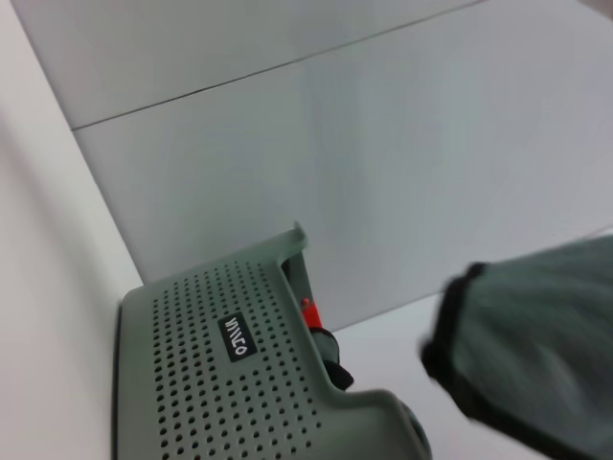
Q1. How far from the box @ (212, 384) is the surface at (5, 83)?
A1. Around 27.1 centimetres.

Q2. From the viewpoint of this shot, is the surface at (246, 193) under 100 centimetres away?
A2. Yes.

